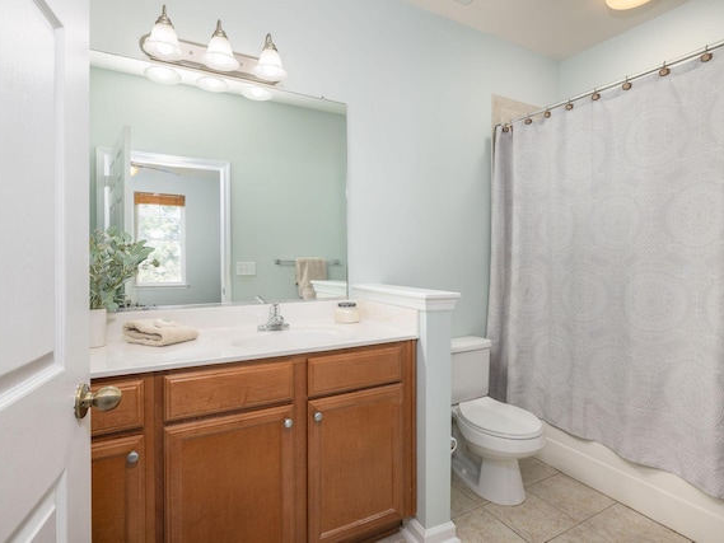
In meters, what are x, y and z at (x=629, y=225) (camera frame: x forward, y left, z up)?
(1.81, -1.30, 0.22)

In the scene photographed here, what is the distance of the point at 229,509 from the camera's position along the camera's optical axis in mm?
1236

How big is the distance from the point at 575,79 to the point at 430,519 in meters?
2.94

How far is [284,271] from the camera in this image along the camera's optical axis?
188 cm

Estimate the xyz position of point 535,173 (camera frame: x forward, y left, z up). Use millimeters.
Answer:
(2246, -1044, 590)

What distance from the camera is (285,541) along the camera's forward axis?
1328 millimetres

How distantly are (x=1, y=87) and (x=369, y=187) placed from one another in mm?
1670

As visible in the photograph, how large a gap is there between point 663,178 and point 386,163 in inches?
51.7

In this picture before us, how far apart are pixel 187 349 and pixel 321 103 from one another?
4.37 ft

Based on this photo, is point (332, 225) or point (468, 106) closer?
point (332, 225)

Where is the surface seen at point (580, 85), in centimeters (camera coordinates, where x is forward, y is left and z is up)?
(264, -156, 132)

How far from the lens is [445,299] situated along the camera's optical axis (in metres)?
1.57

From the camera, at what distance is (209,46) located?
1609 millimetres

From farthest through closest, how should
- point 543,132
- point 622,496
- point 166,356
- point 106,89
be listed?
point 543,132 → point 622,496 → point 106,89 → point 166,356

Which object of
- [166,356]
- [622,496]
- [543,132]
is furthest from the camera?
[543,132]

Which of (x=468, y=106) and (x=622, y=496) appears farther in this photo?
(x=468, y=106)

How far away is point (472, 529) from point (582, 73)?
2.94 meters

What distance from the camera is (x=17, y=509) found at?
1.59ft

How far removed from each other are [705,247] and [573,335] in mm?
732

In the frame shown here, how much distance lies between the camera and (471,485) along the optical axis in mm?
2010

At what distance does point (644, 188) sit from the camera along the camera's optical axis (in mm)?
1747

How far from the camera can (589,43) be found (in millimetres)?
2529

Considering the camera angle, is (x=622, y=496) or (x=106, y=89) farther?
(x=622, y=496)
